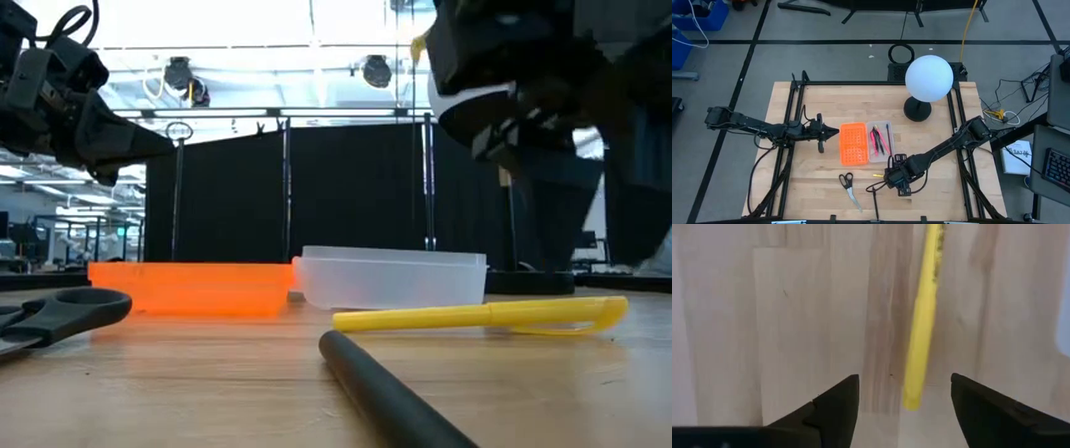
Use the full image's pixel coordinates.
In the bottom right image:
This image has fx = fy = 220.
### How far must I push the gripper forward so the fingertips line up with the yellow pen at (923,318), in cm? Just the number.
2.0

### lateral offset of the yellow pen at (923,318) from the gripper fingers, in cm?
right: 1.1

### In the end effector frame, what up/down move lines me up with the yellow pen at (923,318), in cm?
up: 2.8

